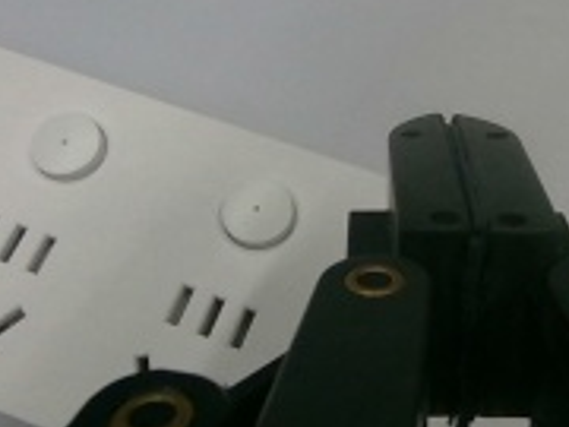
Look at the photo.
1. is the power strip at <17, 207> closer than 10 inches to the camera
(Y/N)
Y
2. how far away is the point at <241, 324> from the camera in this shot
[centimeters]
about 13.6 centimeters
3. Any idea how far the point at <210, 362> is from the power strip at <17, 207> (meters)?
about 0.052 meters
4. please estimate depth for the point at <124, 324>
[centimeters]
about 13.8 centimeters
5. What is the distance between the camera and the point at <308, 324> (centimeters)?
about 7.0 centimeters
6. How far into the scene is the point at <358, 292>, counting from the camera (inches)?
about 2.9 inches
